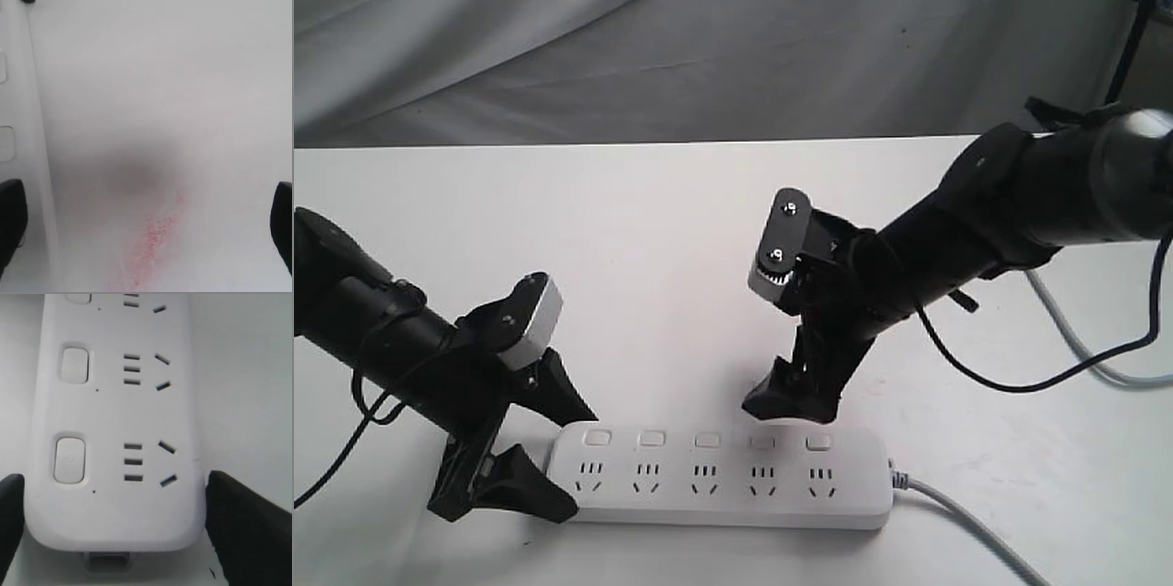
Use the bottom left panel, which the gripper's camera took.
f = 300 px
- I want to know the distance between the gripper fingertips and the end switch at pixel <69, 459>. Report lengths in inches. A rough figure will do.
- approx 1 inch
